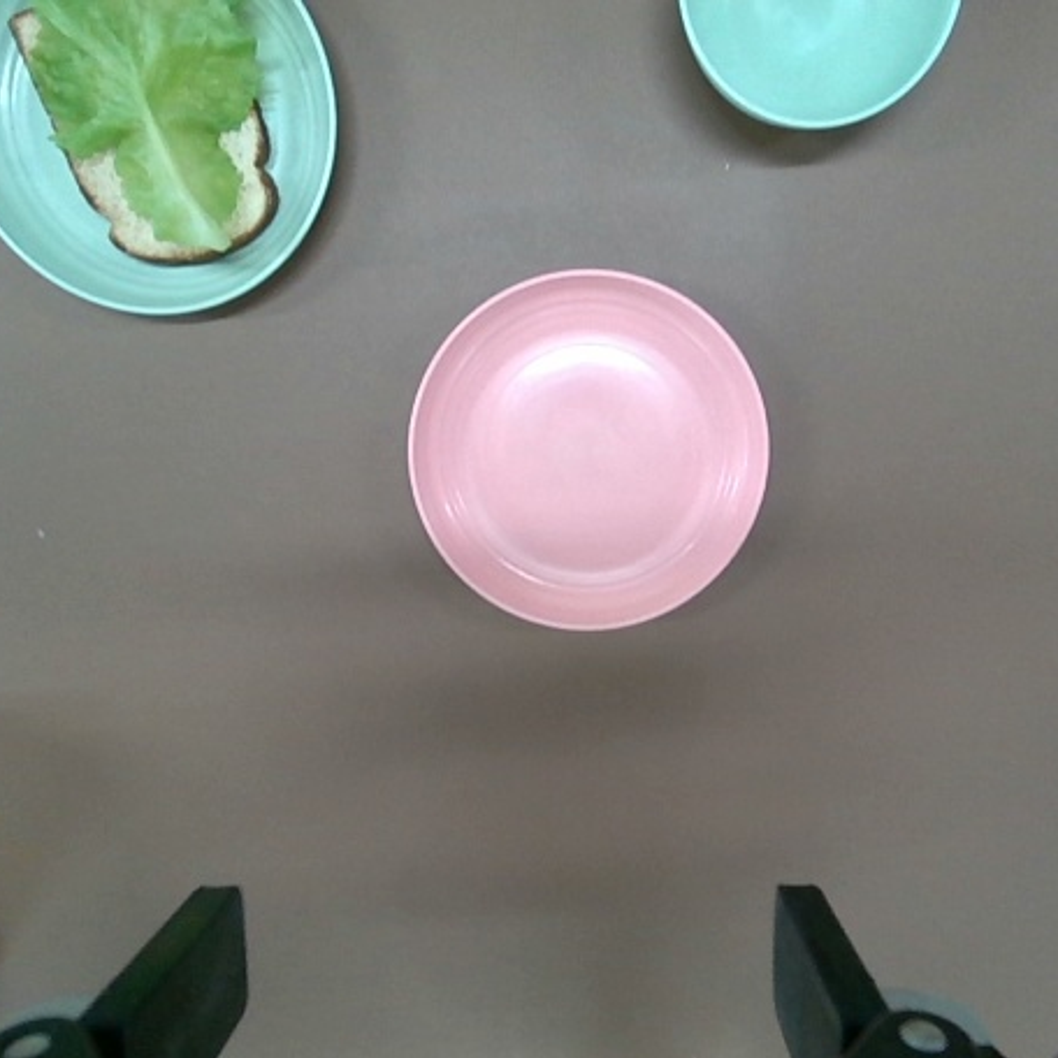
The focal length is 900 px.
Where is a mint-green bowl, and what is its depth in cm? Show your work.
Location: (801, 63)
Opposite edges: (701, 64), (929, 64)
Apparent size = 929 - 701 = 228 px
Actual size: about 10.9 cm
Distance from the camera = focal length * actual size / apparent size = 900 * 10.9 / 228 = 43.0 cm
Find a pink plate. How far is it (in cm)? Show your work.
Location: (590, 435)
Opposite edges: (409, 450), (766, 450)
Apparent size = 766 - 409 = 357 px
Actual size: about 19.7 cm
Distance from the camera = focal length * actual size / apparent size = 900 * 19.7 / 357 = 49.7 cm
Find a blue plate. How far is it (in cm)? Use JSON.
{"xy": [17, 175], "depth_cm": 47.3}
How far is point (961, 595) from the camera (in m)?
0.537
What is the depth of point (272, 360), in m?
0.508
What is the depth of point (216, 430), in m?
0.516
